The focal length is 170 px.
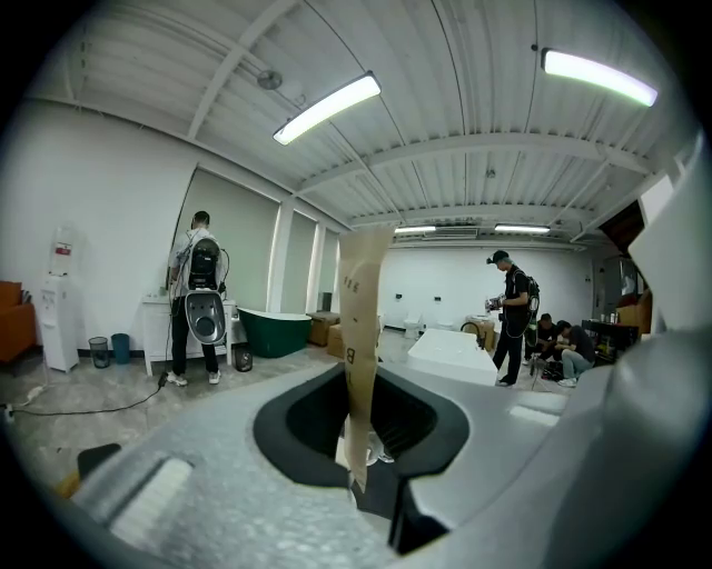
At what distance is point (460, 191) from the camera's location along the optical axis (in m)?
2.489

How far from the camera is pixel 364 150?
1960mm

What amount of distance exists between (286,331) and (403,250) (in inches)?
152.41

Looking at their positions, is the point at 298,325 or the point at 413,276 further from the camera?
the point at 413,276

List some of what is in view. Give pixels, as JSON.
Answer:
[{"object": "paper-wrapped toothbrush", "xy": [362, 317]}]

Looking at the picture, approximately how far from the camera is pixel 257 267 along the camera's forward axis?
2.695 metres

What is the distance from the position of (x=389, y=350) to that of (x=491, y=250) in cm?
356.2

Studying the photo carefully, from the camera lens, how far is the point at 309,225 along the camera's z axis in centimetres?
357.9

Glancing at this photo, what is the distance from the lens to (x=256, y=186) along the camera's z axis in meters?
2.393

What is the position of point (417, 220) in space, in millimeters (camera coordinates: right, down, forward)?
(1517, -1469, 3743)

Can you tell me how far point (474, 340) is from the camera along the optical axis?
1807 mm

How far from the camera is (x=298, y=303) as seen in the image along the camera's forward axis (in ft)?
11.236

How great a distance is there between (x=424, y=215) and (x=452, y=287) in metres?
2.045

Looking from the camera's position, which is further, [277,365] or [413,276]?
[413,276]

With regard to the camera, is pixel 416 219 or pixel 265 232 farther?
pixel 416 219

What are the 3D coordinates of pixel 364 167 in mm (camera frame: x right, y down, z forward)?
(140, -1554, 2014)

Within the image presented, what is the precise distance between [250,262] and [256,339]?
50.82 inches

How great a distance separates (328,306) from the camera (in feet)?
14.517
